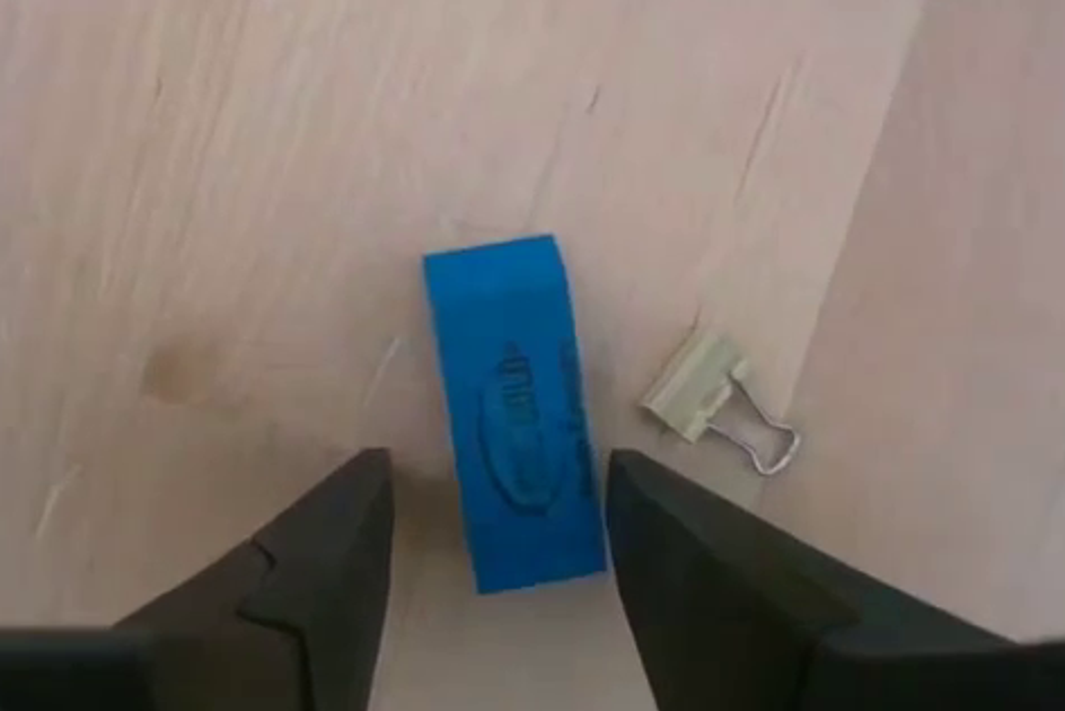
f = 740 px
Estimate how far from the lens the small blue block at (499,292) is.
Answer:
10.0 centimetres
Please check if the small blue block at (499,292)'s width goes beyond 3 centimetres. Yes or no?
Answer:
no
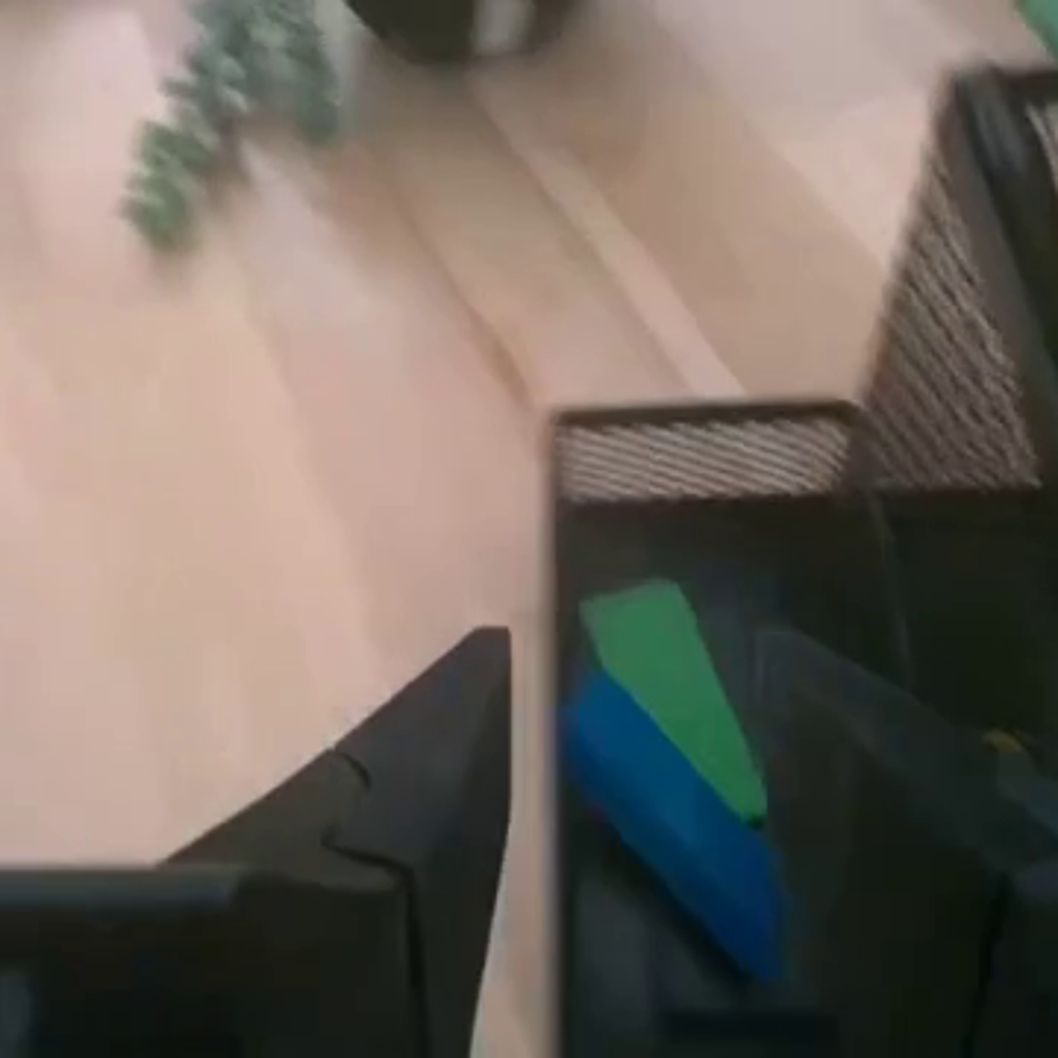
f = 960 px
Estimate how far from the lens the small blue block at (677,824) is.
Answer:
14.4 centimetres
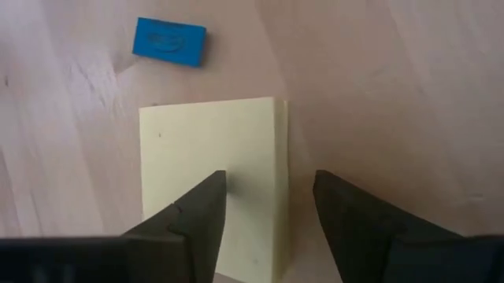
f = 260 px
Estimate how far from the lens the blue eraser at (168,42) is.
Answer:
12.6 centimetres
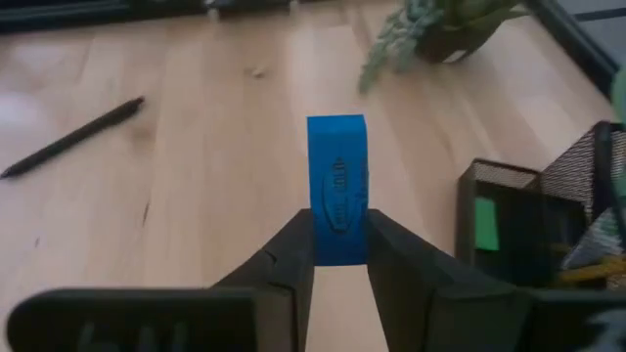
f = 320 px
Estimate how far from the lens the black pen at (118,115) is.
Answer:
33.0 centimetres
